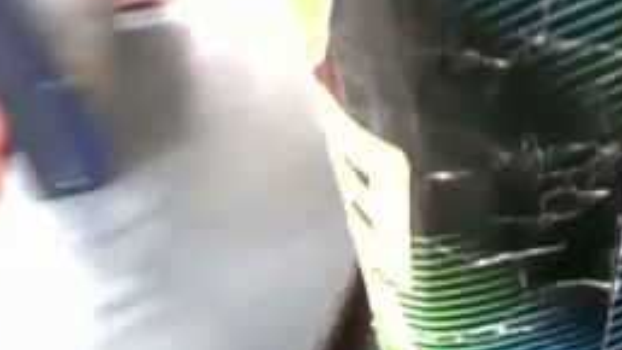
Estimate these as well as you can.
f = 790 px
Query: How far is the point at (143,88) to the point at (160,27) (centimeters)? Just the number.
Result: 6.5
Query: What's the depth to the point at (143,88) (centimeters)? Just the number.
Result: 45.6
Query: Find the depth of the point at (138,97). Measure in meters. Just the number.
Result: 0.448
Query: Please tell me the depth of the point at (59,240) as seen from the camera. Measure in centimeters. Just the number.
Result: 36.3
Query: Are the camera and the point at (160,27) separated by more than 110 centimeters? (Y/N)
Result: N.
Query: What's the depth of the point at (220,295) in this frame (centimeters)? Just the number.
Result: 31.9
